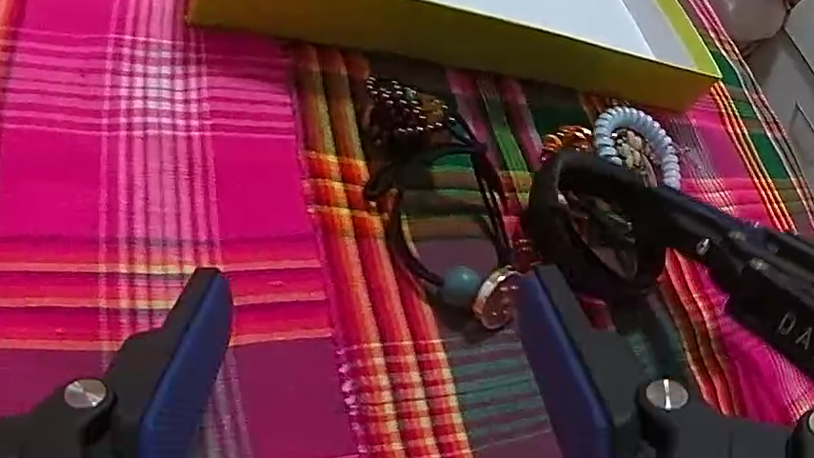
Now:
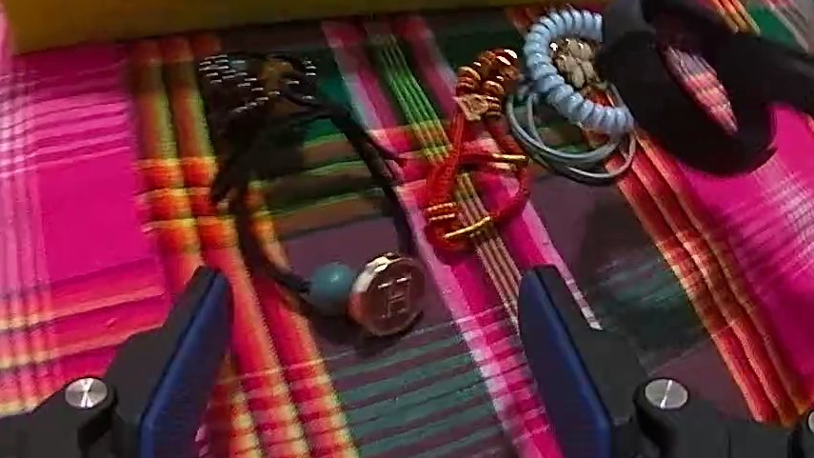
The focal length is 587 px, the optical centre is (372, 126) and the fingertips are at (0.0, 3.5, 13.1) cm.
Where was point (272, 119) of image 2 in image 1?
[431, 144]
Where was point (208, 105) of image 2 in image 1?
[364, 117]
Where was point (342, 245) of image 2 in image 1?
[459, 254]
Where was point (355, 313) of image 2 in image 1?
[477, 308]
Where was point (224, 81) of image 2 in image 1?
[395, 103]
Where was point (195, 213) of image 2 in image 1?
[351, 206]
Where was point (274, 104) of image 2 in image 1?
[434, 132]
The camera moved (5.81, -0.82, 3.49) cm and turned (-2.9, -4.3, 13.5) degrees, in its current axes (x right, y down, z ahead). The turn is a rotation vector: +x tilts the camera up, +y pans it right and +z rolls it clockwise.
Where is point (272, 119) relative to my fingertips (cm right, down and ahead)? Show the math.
Same point in image 1: (431, 144)
Lens distortion: small
With the camera's turn undone = (431, 144) rotated by (2.9, 4.3, -13.5) degrees = (475, 95)
Parallax in x = 475 - 272 = 203 px
Pixels from centre = 475 - 372 = 103 px
Depth = (focal length * move right - pixels from centre * move ahead) / parallax = (587 * 5.81 - 103 * 3.49) / 203 = (3410.47 - 359.47) / 203 = 3051 / 203 = 15.0 cm
Right of the camera = (x - centre x) * depth / focal length = (272 - 372) * 15.0 / 587 = -2.6 cm
Down from the camera = (y - centre y) * depth / focal length = (119 - 126) * 15.0 / 587 = -0.2 cm
From the fingertips = (right, down, depth) - fingertips = (-2.6, -0.2, 15.0) - (0.0, 3.5, 13.1) = (-2.6, -3.7, 1.9) cm
If I closed now, would that point be between the fingertips? no
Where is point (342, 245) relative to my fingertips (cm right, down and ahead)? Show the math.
Same point in image 1: (459, 254)
Lens distortion: small
With the camera's turn undone = (459, 254) rotated by (2.9, 4.3, -13.5) degrees = (528, 196)
Parallax in x = 528 - 342 = 186 px
Pixels from centre = 528 - 372 = 156 px
Depth = (focal length * move right - pixels from centre * move ahead) / parallax = (587 * 5.81 - 156 * 3.49) / 186 = (3410.47 - 544.44) / 186 = 2866.03 / 186 = 15.4 cm
Right of the camera = (x - centre x) * depth / focal length = (342 - 372) * 15.4 / 587 = -0.8 cm
Down from the camera = (y - centre y) * depth / focal length = (245 - 126) * 15.4 / 587 = 3.1 cm
From the fingertips = (right, down, depth) - fingertips = (-0.8, 3.1, 15.4) - (0.0, 3.5, 13.1) = (-0.8, -0.4, 2.3) cm
If I closed now, would that point be between the fingertips? no
